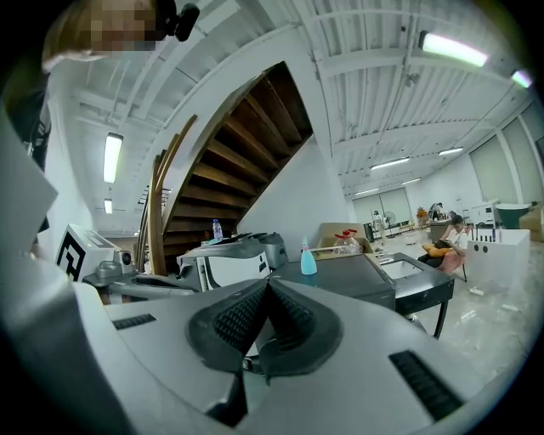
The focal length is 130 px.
Input: Where in the image do you see any machine, and how far from the camera (in cm)? (Use 'absent' if it's out of view.)
Output: [348, 275], 49.7 cm
Input: Camera distance of the surface at [164, 212] in cm?
Output: 128.4 cm
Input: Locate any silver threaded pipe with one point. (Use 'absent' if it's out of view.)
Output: absent
